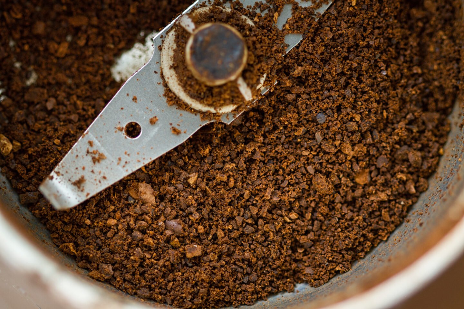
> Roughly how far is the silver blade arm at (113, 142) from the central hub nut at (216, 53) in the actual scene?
0.021 m.
